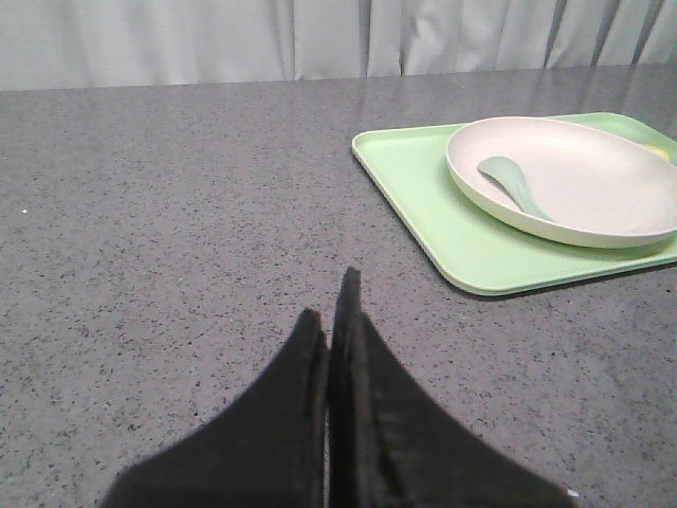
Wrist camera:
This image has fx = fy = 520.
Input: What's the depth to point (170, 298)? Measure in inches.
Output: 14.1
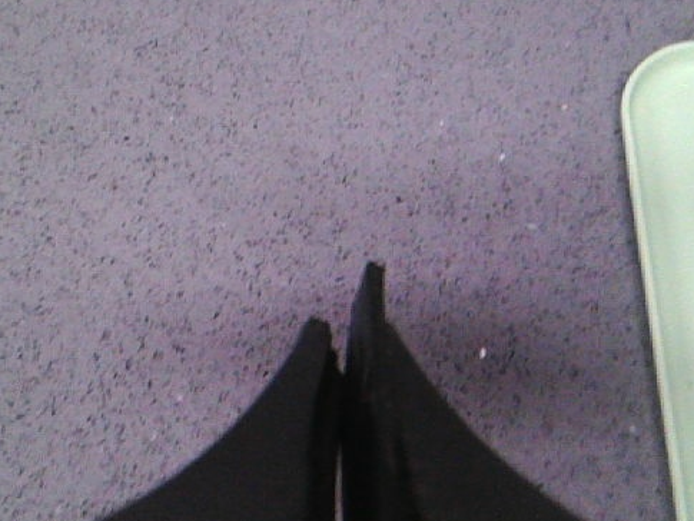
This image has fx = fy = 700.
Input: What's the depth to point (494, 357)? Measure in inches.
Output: 11.7
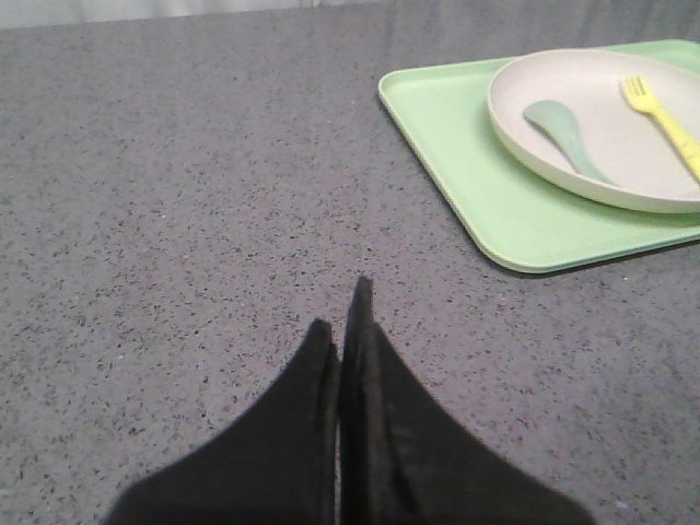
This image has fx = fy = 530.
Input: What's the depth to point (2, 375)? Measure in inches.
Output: 11.0
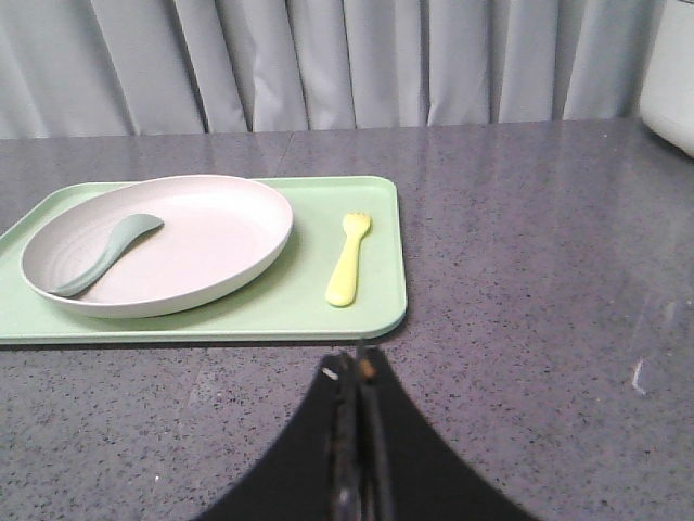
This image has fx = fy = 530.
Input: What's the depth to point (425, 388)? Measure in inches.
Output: 13.2
